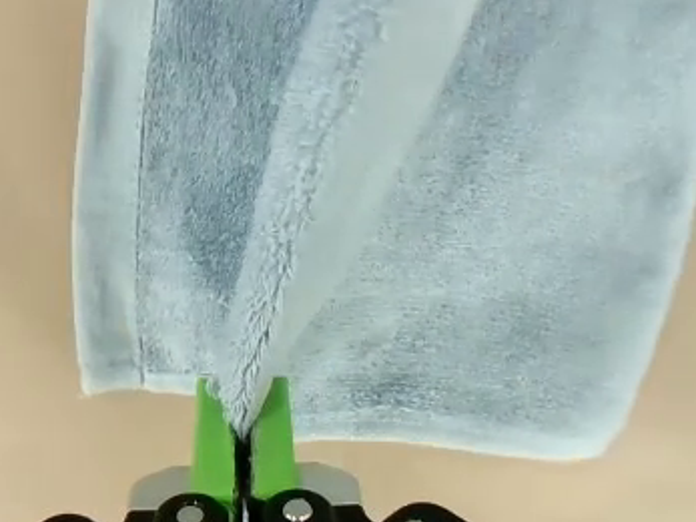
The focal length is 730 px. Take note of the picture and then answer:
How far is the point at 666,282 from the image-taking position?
211mm

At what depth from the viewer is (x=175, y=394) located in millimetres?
211

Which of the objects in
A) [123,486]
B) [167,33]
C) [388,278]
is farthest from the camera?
[123,486]

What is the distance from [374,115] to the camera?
7.01 inches

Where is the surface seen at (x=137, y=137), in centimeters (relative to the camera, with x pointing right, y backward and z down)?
(-5.5, -18.4, -3.2)

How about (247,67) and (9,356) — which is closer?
(247,67)

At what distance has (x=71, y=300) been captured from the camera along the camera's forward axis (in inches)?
7.81

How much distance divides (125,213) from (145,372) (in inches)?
1.93

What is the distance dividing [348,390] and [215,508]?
10.1 cm

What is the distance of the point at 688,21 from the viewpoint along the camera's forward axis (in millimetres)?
184

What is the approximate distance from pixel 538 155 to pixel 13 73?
0.142 metres

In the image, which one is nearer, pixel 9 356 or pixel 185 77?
pixel 185 77

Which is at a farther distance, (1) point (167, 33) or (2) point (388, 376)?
(2) point (388, 376)

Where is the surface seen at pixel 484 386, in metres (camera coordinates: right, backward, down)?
(0.041, -0.211, 0.037)

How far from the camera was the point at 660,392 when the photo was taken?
22.8 cm

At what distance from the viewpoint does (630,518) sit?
0.247m

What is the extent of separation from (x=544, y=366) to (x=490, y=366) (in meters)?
0.018

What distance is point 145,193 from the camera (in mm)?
189

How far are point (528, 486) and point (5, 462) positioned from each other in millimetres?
176

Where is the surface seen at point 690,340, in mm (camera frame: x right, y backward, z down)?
(114, -222, 26)

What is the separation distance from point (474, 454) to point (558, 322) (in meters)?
0.053

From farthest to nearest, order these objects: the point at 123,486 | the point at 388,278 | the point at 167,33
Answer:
the point at 123,486 > the point at 388,278 > the point at 167,33

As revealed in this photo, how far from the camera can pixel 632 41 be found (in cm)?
18.2
